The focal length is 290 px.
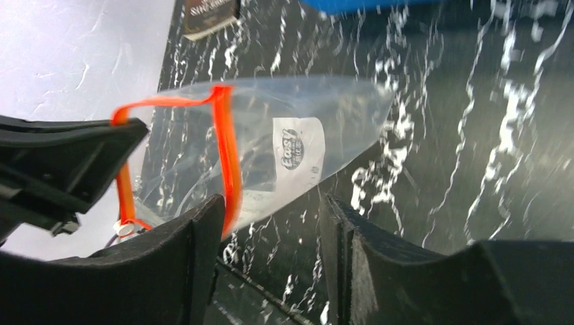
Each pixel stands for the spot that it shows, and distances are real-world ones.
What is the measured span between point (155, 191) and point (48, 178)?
0.482m

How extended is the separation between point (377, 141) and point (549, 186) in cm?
16.1

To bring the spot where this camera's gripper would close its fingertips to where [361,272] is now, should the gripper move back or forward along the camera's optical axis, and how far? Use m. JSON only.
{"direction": "back", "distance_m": 0.075}

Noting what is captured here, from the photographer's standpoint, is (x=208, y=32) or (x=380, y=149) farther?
(x=208, y=32)

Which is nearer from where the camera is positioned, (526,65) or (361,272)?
(361,272)

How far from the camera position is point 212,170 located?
543 millimetres

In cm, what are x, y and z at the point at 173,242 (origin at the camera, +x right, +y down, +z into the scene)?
(-3.2, 2.2, 8.3)

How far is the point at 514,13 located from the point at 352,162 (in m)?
0.213

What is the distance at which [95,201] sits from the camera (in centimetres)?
24.1

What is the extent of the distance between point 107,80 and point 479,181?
74.0 centimetres

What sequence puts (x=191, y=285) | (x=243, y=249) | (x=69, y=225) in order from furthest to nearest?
(x=243, y=249), (x=69, y=225), (x=191, y=285)

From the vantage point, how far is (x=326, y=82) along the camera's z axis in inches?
15.68

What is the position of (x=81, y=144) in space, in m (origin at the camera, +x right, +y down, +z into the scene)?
(-0.159, -0.016, 0.225)

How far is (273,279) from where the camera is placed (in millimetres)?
432

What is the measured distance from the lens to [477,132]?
0.284 m

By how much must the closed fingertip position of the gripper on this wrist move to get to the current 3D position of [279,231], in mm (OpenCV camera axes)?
(-3, 80, 282)

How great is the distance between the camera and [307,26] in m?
0.431

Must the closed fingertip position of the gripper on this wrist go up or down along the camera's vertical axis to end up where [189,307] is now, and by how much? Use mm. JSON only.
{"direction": "down", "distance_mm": 28}

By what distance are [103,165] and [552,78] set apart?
0.391 metres

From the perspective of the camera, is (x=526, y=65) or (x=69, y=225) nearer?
(x=69, y=225)

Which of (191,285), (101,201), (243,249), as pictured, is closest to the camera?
(191,285)

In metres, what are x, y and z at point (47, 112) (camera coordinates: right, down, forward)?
(-0.499, -0.111, 0.603)

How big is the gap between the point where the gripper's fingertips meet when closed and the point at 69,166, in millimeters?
177

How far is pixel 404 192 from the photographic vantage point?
1.061 ft

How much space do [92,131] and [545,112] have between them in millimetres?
380

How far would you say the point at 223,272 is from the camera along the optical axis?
506 mm

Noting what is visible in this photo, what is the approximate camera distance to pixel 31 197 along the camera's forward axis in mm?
208
